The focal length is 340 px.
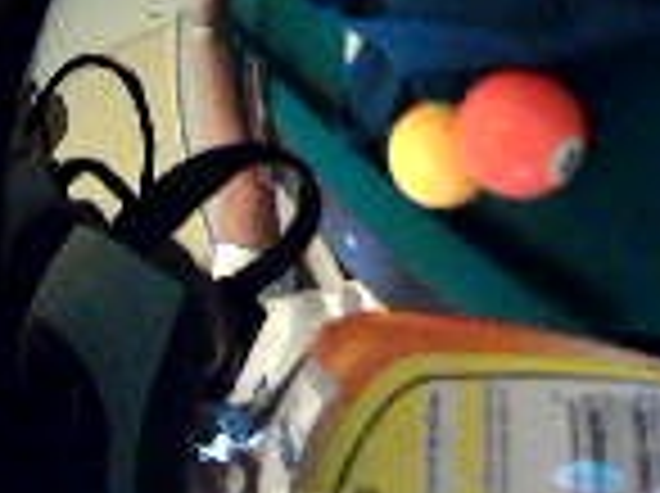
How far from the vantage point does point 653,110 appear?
0.089m

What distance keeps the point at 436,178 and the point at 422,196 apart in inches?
0.62

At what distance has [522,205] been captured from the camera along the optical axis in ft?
0.594

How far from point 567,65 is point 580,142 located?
0.047 m

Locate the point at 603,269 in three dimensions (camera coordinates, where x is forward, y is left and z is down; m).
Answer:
(0.144, -0.142, 0.015)

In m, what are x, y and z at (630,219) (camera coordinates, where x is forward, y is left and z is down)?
(0.118, -0.137, -0.012)

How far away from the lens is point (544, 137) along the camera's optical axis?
10.8 centimetres

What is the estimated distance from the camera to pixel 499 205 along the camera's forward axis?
0.198m

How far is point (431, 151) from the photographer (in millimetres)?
169

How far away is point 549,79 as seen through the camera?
0.353 ft

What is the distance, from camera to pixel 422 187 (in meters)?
0.181

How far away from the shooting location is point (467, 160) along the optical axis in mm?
140

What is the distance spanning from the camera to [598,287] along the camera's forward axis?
0.151 metres

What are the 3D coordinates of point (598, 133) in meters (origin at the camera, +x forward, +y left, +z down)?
(0.118, -0.116, -0.054)
